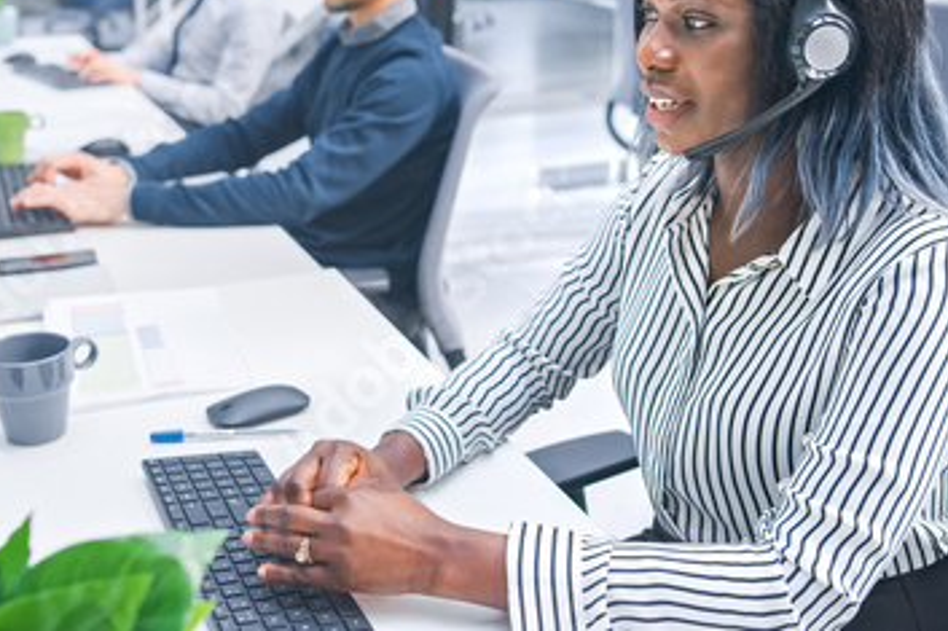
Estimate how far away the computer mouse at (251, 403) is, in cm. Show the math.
Opposite edges: (207, 420), (308, 394)
Physical span ≈ 10.4 cm
Span in the image = √((308 - 207)² + (420 - 394)²) = 104 px
Focal length ≈ 1170 px
Distance from the camera = focal length · physical span / span in the image = 1170 · 10.4 / 104 = 117.0 cm
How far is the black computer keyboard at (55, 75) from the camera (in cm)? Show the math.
Opposite edges: (11, 66), (99, 84)
Physical span ≈ 22.5 cm
Span in the image = √((99 - 11)² + (84 - 66)²) = 90 px
Distance from the camera = focal length · physical span / span in the image = 1170 · 22.5 / 90 = 292.5 cm
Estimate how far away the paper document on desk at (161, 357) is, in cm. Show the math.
Opposite edges: (45, 327), (221, 303)
Physical span ≈ 20.0 cm
Span in the image = √((221 - 45)² + (327 - 303)²) = 178 px
Distance from the camera = focal length · physical span / span in the image = 1170 · 20.0 / 178 = 131.5 cm
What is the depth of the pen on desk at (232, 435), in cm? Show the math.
Opposite edges: (148, 437), (296, 435)
Physical span ≈ 14.3 cm
Span in the image = √((296 - 148)² + (437 - 435)²) = 148 px
Distance from the camera = focal length · physical span / span in the image = 1170 · 14.3 / 148 = 113.0 cm
